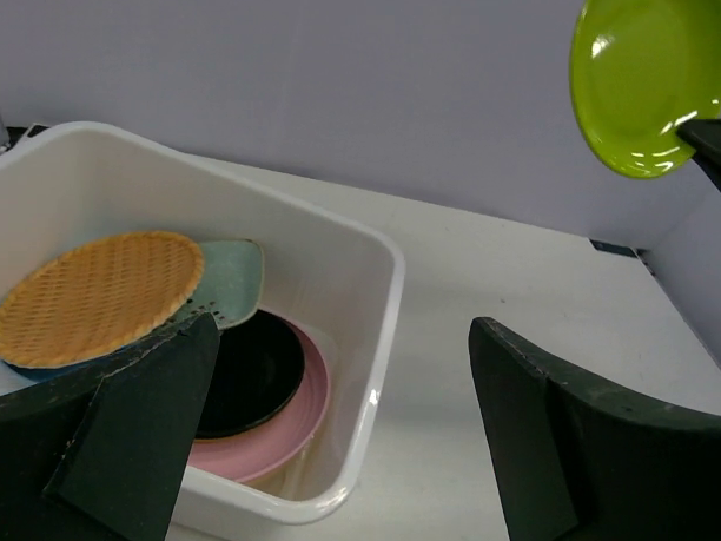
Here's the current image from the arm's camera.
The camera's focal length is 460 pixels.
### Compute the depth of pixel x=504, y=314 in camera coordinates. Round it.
About 68 cm.

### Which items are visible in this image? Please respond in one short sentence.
A white bin holding several plates and a woven item is visible, along with a raised green plate and dark gripper fingers.

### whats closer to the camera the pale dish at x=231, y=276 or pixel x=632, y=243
the pale dish at x=231, y=276

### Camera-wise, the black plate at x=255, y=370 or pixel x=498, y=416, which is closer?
Pixel x=498, y=416, I think.

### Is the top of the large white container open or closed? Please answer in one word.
Open

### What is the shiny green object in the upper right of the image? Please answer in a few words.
A green plate

